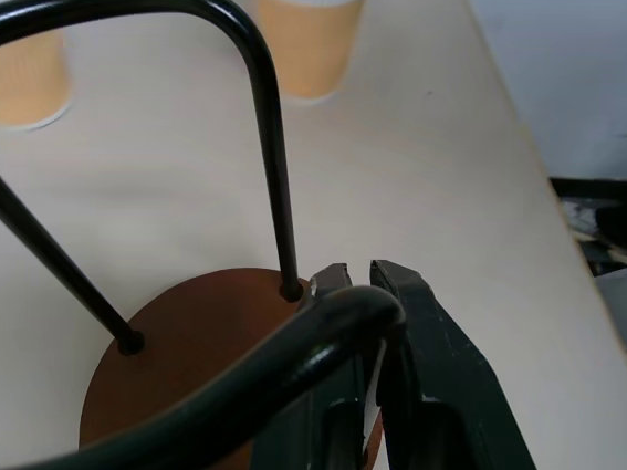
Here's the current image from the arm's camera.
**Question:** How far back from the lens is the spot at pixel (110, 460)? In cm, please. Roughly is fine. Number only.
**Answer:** 6

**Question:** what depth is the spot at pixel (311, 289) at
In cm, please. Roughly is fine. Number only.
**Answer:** 9

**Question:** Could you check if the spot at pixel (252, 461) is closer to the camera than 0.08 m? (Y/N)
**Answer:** Y

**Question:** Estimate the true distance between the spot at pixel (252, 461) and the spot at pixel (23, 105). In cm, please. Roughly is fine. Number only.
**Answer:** 26

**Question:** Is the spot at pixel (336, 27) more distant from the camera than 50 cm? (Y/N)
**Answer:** N

